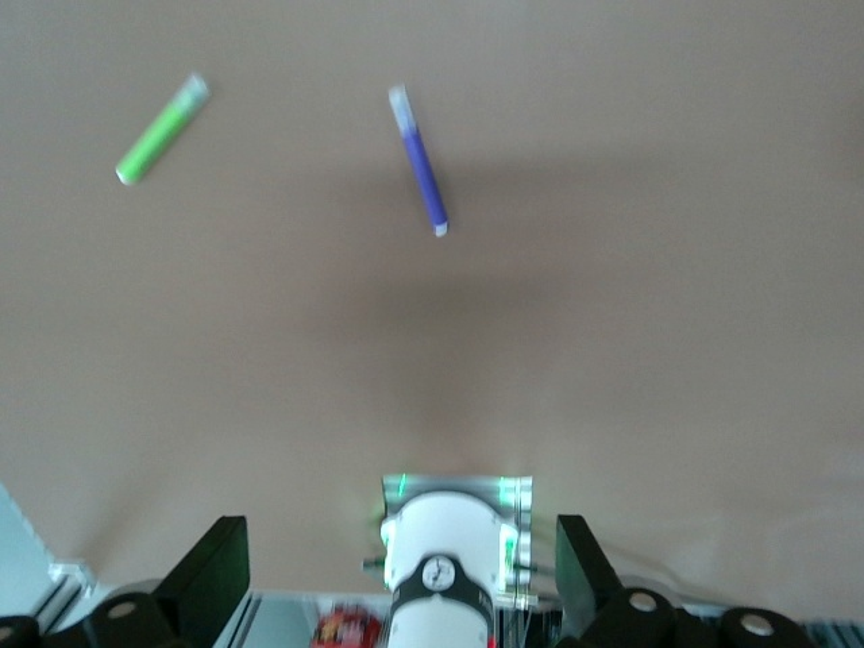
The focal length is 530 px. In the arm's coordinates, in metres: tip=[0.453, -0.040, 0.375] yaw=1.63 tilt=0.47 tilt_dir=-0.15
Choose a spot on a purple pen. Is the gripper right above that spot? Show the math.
Purple pen: at (415, 149)
Going straight down, the gripper lands at: (464, 184)
Offset right in the image ≈ -0.045 m
Offset up in the image ≈ 0.034 m
Image right, in the arm's axes = (cos(yaw), sin(yaw)) = (cos(1.63), sin(1.63)) = (-0.059, 0.998)
Image up, in the arm's axes = (-sin(yaw), cos(yaw)) = (-0.998, -0.059)
Move = offset right · image right + offset up · image up = -0.045 · (-0.059, 0.998) + 0.034 · (-0.998, -0.059) = (-0.031, -0.047) m
New position = tip + move = (0.453, -0.040) + (-0.031, -0.047) = (0.422, -0.087) m
Length of the move = √((-0.031)² + (-0.047)²) = 0.056 m
Lined up (within 0.02 m)? 0.056 ≥ 0.02, so no
